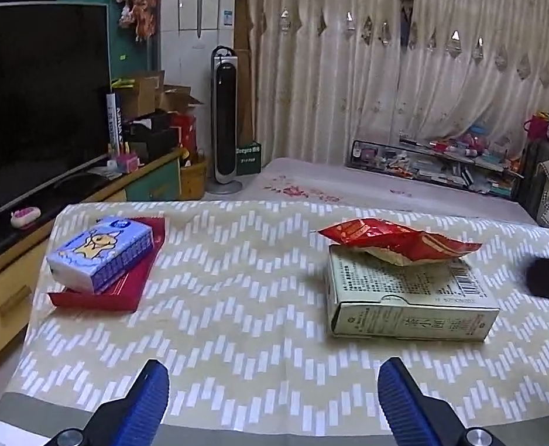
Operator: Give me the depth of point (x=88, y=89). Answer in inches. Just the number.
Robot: 59.1
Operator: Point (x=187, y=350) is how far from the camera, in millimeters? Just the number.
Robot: 200
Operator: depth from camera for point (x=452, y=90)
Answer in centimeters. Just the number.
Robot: 235.3
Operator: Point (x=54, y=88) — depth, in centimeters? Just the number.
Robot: 129.9
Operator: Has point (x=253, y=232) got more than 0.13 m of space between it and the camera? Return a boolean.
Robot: true
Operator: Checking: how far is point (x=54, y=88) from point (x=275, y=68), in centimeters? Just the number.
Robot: 170.3
